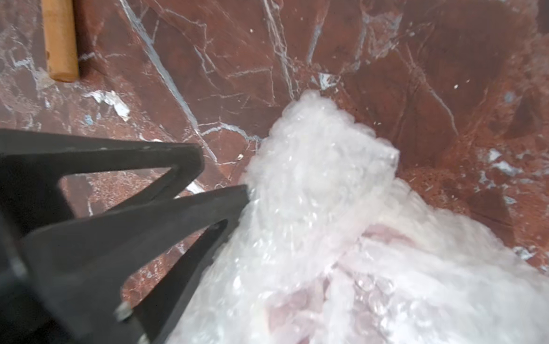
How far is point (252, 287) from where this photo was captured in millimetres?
126

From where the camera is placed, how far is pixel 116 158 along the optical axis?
13.1cm

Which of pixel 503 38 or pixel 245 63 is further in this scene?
pixel 245 63

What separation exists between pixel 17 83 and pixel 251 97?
0.261 metres

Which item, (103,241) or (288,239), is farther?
(288,239)

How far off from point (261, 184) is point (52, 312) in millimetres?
80

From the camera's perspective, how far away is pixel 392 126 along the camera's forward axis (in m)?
0.198

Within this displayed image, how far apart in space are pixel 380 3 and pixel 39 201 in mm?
202

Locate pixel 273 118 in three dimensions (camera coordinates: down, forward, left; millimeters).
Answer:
(-35, 229, 1)

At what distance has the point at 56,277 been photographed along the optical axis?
0.246 ft

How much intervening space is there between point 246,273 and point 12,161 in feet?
0.292

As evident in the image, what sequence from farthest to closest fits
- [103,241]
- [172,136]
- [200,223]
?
[172,136] → [200,223] → [103,241]

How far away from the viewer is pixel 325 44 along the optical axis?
21.4 centimetres

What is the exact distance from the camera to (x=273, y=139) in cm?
14.2

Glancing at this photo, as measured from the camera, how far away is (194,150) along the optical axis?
0.511 feet

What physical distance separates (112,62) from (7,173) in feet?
0.656

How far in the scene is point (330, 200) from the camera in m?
0.122

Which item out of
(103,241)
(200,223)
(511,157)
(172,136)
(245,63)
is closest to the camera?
(103,241)

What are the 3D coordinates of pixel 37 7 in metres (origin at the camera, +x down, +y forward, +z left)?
(-0.143, 0.315, 0.223)

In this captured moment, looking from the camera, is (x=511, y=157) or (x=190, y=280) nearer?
(x=190, y=280)

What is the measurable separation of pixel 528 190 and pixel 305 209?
138 mm

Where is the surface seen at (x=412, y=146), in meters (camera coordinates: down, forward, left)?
(-0.014, 0.194, -0.085)

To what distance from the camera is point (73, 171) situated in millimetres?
123
